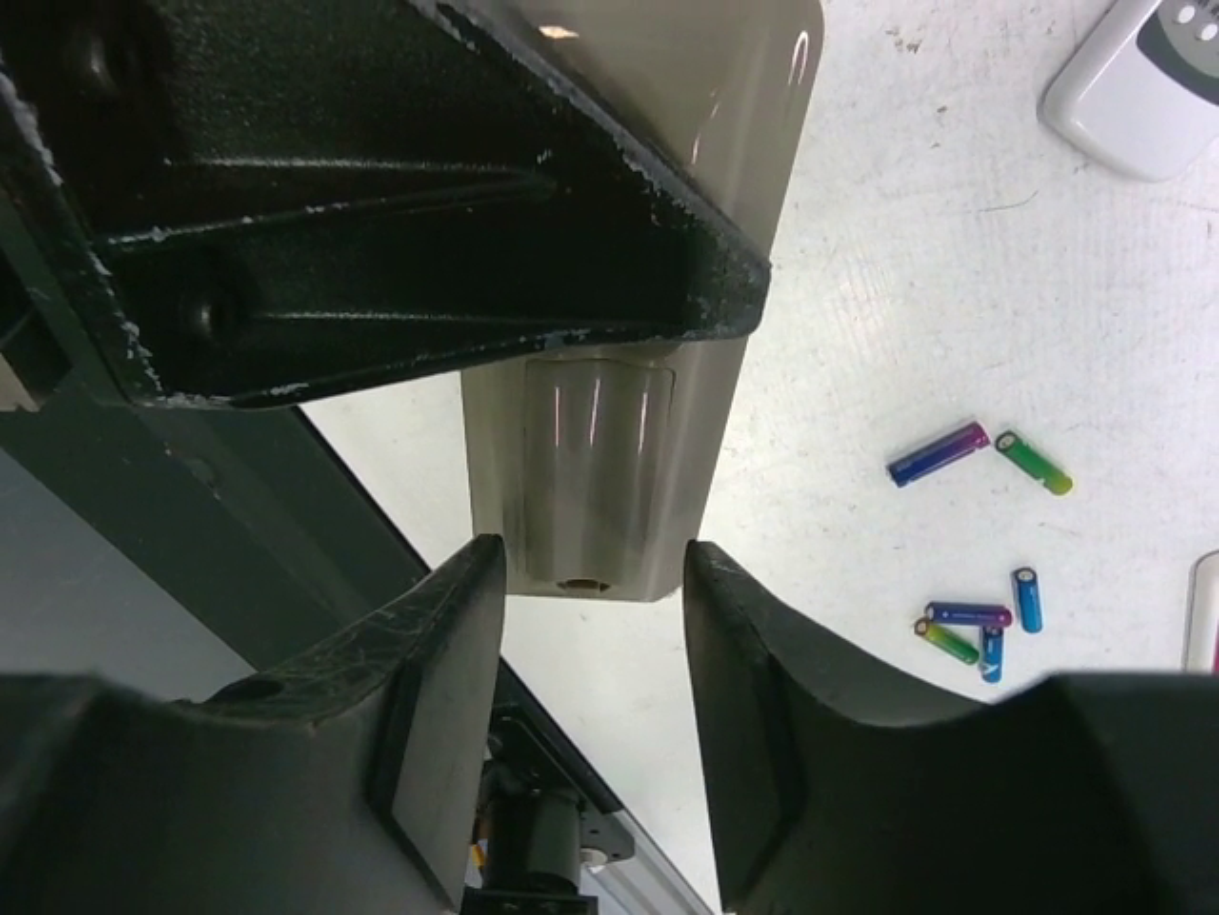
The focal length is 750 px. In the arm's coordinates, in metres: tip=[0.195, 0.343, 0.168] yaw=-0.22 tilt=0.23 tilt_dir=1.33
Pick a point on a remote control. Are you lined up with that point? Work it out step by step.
Remote control: at (1132, 100)
Spot straight below the gripper: (590, 549)
Gap right in the image ≈ 0.169 m
Gap up in the image ≈ 0.056 m
Image right, in the arm's axes = (cos(yaw), sin(yaw)) = (cos(-0.22), sin(-0.22)) = (0.976, -0.218)
Image up, in the arm's axes = (-sin(yaw), cos(yaw)) = (0.218, 0.976)
Move = gap right × image right + gap up × image up = 0.169 × (0.976, -0.218) + 0.056 × (0.218, 0.976) = (0.177, 0.018) m
Goal = tip + move = (0.195, 0.343) + (0.177, 0.018) = (0.372, 0.361) m
Distance to move = √(0.177² + 0.018²) = 0.178 m
Lined up (within 0.02 m)? 0.178 ≥ 0.02, so no
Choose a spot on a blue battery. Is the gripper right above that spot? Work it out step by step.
Blue battery: at (1025, 580)
Spot straight below the gripper: (590, 549)
Gap right in the image ≈ 0.217 m
Gap up in the image ≈ -0.171 m
Image right, in the arm's axes = (cos(yaw), sin(yaw)) = (cos(-0.22), sin(-0.22)) = (0.976, -0.218)
Image up, in the arm's axes = (-sin(yaw), cos(yaw)) = (0.218, 0.976)
Move = gap right × image right + gap up × image up = 0.217 × (0.976, -0.218) + (-0.171) × (0.218, 0.976) = (0.175, -0.214) m
Goal = tip + move = (0.195, 0.343) + (0.175, -0.214) = (0.370, 0.129) m
Distance to move = √(0.175² + (-0.214)²) = 0.276 m
Lined up (within 0.02 m)? 0.276 ≥ 0.02, so no
